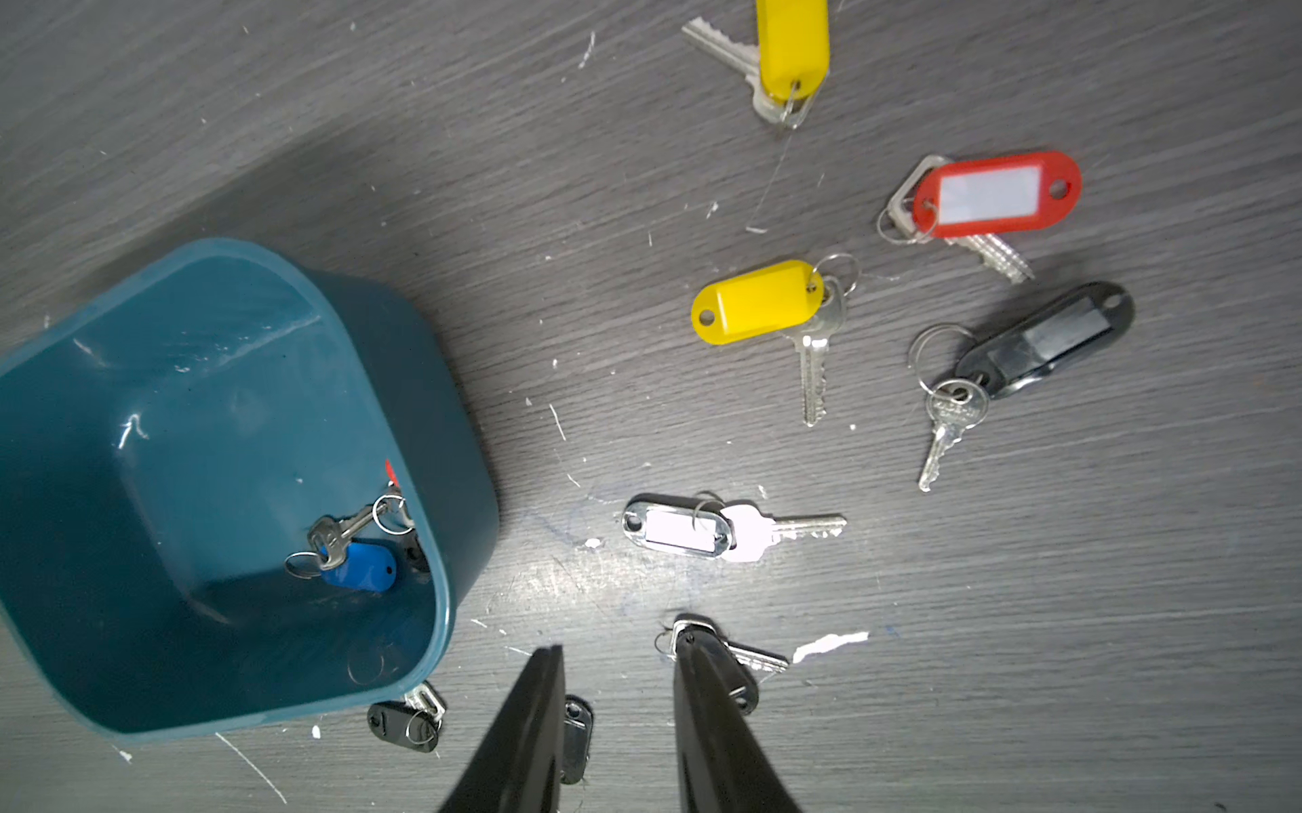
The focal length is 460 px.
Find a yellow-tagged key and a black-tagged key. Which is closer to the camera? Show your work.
Yellow-tagged key: pixel (766, 300), depth ≈ 17.3 cm
Black-tagged key: pixel (1087, 317), depth ≈ 14.0 cm
Depths: 14.0 < 17.3
Answer: black-tagged key
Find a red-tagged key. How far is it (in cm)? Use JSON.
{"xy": [1019, 193], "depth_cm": 15.0}
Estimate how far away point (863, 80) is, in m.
0.155
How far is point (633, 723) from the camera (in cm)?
23.4
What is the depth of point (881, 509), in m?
0.184
